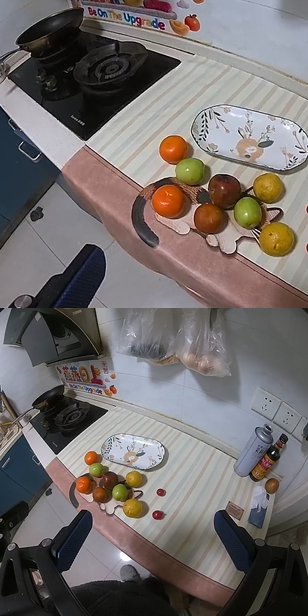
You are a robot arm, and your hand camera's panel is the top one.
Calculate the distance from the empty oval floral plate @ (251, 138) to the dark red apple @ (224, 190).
My estimate is 189 mm.
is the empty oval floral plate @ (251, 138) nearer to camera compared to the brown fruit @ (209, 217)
No
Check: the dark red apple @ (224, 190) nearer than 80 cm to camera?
Yes
